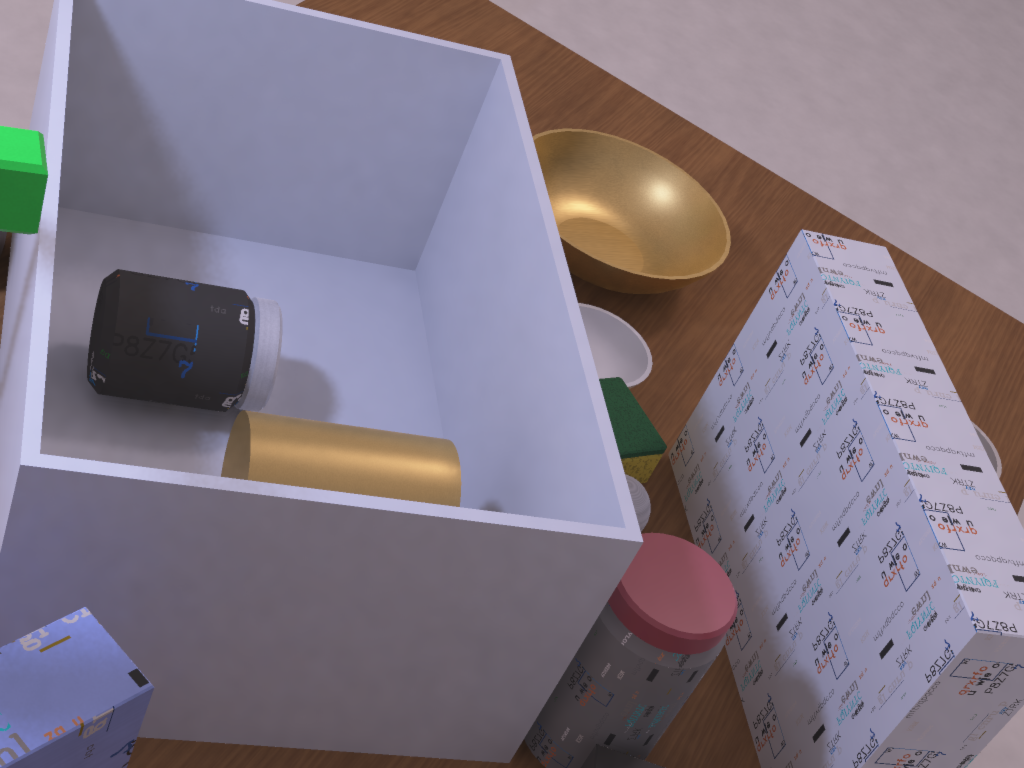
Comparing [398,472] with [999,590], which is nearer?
[999,590]

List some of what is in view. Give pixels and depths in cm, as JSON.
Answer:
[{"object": "jar", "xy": [183, 343], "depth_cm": 85.0}]

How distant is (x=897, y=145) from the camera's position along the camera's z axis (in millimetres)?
2912

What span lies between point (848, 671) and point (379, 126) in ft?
1.40

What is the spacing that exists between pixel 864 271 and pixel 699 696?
250 millimetres

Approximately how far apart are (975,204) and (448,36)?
5.816ft

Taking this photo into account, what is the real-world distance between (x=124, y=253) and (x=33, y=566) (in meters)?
0.36

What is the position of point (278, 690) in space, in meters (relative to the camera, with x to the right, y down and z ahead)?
(-0.105, 0.138, 0.732)

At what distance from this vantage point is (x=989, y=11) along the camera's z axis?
354.3cm

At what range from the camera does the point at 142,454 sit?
0.86 metres

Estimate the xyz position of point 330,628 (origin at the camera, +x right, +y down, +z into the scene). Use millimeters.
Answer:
(-79, 107, 706)

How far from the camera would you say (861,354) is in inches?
32.78

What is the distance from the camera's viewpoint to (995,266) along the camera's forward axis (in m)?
2.71

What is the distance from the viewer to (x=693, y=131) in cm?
133.5

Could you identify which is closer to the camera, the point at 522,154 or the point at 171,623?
the point at 171,623

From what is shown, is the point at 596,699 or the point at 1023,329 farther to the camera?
the point at 1023,329

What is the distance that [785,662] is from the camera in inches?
33.49

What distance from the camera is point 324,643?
713 millimetres
